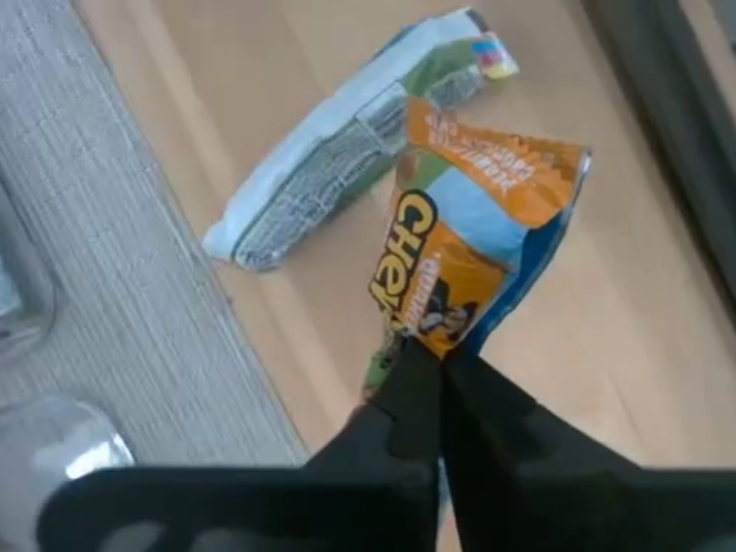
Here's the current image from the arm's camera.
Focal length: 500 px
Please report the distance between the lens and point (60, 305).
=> Around 22.4 centimeters
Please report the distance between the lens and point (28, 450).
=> Around 23.7 centimeters
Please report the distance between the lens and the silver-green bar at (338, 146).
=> Around 16.8 centimeters
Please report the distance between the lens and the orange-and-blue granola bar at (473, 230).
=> Around 8.5 centimeters
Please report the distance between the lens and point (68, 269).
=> Around 22.1 centimeters
